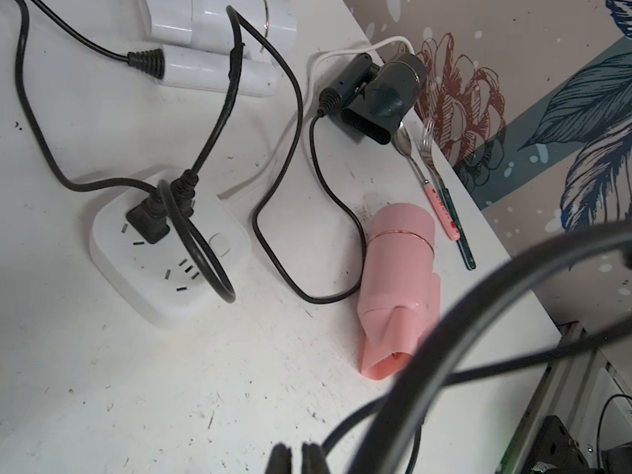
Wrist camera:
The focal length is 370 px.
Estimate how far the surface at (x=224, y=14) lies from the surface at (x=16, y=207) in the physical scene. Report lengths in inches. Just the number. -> 10
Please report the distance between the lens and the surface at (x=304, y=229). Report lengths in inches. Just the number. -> 15
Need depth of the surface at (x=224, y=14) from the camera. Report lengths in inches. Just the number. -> 14
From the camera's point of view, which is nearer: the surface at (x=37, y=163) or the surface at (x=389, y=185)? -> surface at (x=37, y=163)
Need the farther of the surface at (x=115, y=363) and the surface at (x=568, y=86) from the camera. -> surface at (x=568, y=86)
